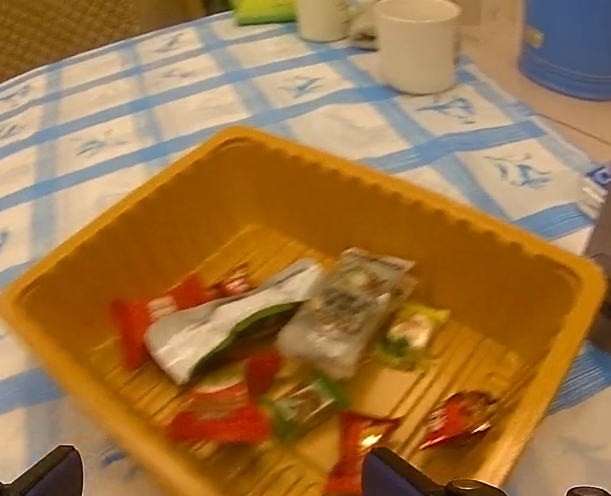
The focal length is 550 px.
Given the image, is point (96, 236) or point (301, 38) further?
point (301, 38)

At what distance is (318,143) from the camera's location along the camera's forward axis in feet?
1.592

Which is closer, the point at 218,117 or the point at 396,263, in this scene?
the point at 396,263

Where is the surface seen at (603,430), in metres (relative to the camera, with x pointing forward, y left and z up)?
(0.264, -0.168, -0.093)

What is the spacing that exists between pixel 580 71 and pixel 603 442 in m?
0.405

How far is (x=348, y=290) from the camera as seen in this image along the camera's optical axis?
307mm

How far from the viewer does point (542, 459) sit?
25.9 cm

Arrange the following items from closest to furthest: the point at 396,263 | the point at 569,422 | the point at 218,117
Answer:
the point at 569,422 → the point at 396,263 → the point at 218,117

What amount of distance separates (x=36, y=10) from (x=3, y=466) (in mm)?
1264

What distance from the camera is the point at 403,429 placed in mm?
277

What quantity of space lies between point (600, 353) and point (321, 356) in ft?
0.566

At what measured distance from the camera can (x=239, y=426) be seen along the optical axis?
25.1 cm

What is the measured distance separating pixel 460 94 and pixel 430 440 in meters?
0.390

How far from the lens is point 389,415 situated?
0.285 meters

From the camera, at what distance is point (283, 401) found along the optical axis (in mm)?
278

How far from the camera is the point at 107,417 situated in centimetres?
22.4

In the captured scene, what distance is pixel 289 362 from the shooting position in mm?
297

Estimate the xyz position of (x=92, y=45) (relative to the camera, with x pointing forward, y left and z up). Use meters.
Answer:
(1.285, 0.521, 0.534)

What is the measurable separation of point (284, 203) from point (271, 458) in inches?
6.95

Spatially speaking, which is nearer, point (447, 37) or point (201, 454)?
point (201, 454)

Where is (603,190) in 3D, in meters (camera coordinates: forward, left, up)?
(0.367, -0.219, 0.048)

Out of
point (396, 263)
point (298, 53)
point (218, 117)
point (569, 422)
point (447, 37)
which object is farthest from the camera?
point (298, 53)

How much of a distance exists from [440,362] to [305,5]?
0.503 meters
